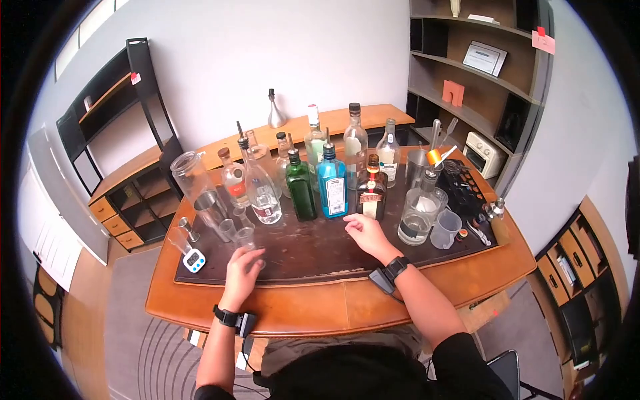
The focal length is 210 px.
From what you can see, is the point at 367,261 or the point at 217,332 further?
the point at 367,261

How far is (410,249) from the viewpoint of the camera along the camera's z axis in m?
0.537

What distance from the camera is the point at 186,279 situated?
502mm

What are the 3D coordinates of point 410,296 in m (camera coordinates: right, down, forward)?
(0.173, 0.191, 0.388)

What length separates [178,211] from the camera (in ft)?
2.329

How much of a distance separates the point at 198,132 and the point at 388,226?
176.5cm

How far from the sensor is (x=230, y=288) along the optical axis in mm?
388

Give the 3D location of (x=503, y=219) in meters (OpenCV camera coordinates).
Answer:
(0.602, 0.041, 0.523)

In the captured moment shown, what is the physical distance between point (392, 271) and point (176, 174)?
2.088ft

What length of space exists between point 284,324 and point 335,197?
0.365 m

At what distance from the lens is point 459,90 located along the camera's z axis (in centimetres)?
116.5

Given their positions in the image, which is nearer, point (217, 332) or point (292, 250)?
point (217, 332)

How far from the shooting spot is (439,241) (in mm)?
531

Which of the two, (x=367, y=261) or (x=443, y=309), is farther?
(x=367, y=261)

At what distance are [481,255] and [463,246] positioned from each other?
70mm

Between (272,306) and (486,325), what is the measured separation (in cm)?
130.0

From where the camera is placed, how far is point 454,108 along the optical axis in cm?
126.0

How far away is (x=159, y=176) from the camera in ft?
3.512

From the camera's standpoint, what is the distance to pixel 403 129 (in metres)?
1.571

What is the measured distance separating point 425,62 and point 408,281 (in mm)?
1813

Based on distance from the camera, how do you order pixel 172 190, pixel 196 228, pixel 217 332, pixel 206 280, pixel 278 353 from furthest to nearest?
1. pixel 172 190
2. pixel 196 228
3. pixel 206 280
4. pixel 278 353
5. pixel 217 332

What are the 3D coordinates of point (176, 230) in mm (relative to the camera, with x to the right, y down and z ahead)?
(-513, 75, 544)

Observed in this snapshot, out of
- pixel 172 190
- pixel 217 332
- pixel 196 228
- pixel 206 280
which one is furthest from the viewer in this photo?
pixel 172 190
